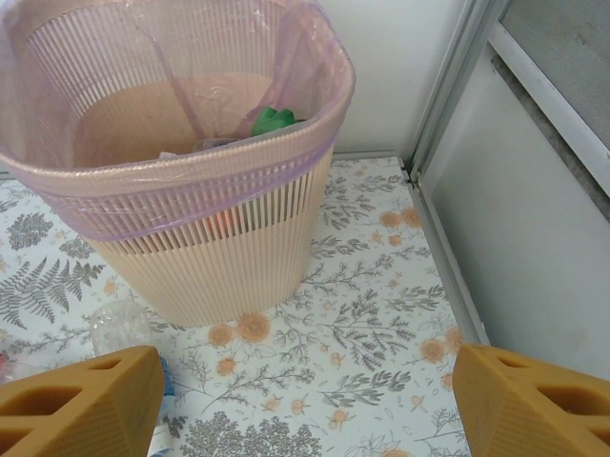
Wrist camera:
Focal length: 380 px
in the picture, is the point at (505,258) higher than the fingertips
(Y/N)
Y
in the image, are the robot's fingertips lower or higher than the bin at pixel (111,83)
lower
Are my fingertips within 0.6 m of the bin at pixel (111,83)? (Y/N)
Y
